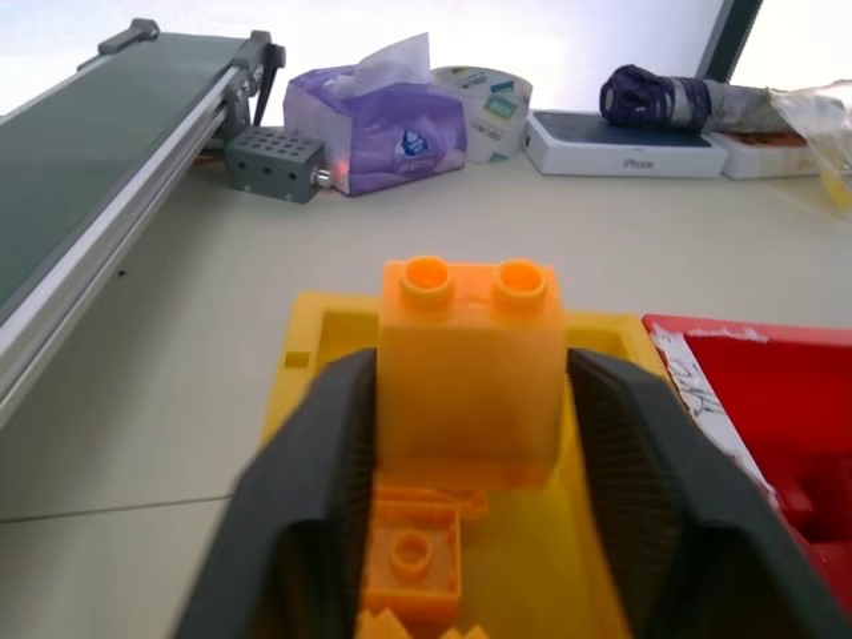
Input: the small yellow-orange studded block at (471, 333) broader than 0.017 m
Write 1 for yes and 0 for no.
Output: 1
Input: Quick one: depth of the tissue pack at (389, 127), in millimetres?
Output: That's 393 mm.
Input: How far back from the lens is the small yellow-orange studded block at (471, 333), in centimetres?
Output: I'd estimate 9 cm.
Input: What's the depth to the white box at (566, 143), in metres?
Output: Approximately 0.46 m.
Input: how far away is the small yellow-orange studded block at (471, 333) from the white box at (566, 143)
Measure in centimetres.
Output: Roughly 42 cm in a straight line.
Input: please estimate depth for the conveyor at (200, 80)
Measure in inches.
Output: It's 14 in away.
